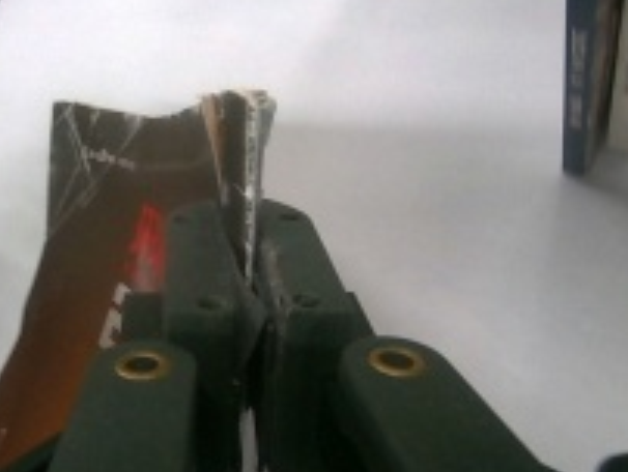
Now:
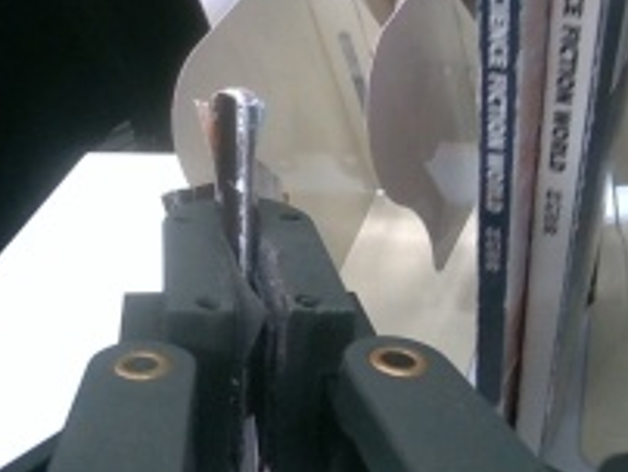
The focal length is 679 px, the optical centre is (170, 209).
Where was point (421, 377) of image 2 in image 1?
on the gripper
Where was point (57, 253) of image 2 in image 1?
out of view
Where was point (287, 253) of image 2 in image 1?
on the gripper
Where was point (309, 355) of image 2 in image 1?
on the gripper
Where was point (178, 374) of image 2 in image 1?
on the gripper
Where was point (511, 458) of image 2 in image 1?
on the gripper
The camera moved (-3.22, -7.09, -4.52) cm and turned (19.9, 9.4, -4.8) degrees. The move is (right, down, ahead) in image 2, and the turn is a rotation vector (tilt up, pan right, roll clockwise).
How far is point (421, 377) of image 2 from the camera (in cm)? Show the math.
Match in image 1: it moves with the camera, so can't triangulate
Estimated depth ≈ 6.9 cm
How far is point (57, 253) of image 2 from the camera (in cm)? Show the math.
Match in image 1: out of view, so can't triangulate
Estimated depth ≈ 54.1 cm
